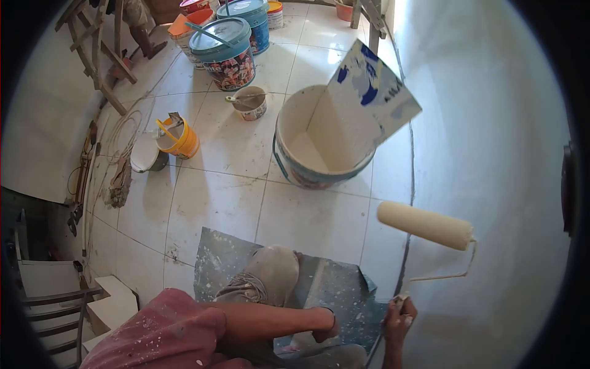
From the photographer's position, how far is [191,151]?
88.8 centimetres

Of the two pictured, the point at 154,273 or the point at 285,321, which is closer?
the point at 285,321

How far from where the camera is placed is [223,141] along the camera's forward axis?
0.94 meters

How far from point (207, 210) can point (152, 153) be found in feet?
1.41

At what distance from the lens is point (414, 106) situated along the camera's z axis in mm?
331

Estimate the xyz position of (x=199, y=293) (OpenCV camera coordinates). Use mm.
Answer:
(-467, 544, 803)

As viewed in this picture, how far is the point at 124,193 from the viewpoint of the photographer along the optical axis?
955 millimetres

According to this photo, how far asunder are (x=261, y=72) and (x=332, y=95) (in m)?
0.73

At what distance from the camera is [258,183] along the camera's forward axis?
891mm

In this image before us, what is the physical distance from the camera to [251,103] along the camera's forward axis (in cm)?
92.3

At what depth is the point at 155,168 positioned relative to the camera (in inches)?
35.87

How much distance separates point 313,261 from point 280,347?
544mm

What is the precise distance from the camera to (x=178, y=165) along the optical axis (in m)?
0.94

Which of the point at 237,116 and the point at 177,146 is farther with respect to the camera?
the point at 237,116

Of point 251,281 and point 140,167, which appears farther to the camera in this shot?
point 140,167

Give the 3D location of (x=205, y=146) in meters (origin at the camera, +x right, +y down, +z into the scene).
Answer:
(-0.447, -0.233, 0.934)

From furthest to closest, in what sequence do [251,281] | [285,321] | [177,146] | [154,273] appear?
1. [154,273]
2. [177,146]
3. [251,281]
4. [285,321]

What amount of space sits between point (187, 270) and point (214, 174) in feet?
1.76

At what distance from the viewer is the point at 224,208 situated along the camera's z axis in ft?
2.90

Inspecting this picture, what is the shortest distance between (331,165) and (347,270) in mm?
493

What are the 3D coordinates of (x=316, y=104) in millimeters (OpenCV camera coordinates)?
(104, -315, 646)

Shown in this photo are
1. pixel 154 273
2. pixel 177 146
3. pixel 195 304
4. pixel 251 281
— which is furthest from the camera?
pixel 154 273

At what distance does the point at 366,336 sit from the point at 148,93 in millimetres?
2297
